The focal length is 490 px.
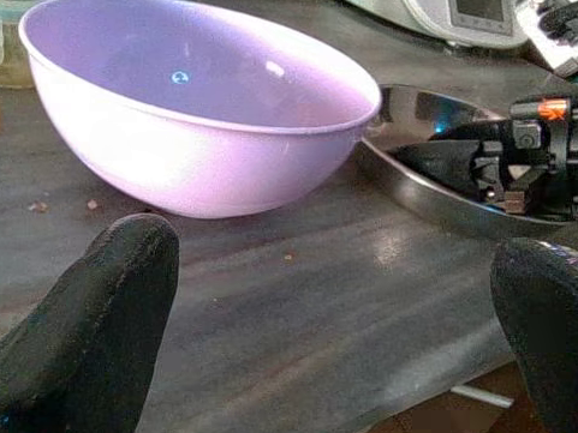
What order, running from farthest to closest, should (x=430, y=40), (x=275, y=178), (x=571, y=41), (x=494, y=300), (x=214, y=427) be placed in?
(x=430, y=40) > (x=571, y=41) > (x=275, y=178) > (x=214, y=427) > (x=494, y=300)

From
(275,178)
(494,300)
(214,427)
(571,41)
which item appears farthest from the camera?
(571,41)

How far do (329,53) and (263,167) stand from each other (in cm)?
11.4

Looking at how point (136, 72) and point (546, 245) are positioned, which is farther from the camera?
point (136, 72)

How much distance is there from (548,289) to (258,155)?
97mm

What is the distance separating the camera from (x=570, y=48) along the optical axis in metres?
0.22

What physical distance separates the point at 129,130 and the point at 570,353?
129mm

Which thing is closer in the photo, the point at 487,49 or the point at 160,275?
the point at 160,275

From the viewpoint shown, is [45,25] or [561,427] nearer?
[561,427]

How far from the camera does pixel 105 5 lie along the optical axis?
223mm

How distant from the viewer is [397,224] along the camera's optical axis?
247 mm

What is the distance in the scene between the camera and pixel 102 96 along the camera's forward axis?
0.479ft

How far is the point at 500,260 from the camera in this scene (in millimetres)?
99

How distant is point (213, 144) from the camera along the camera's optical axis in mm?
149

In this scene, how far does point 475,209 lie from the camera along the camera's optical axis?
0.792 ft

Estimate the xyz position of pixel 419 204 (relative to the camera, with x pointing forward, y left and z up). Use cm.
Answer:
(25.6, -6.9, 0.6)

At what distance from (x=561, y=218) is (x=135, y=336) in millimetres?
228

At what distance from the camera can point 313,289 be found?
19.4 cm

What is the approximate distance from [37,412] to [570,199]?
0.24m

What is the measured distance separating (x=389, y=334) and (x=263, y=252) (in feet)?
0.20

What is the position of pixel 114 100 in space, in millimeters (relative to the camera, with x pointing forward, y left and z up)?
(145, 51, 34)

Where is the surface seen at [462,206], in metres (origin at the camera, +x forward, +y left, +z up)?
(0.244, -0.087, 0.005)

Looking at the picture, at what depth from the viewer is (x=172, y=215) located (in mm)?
208
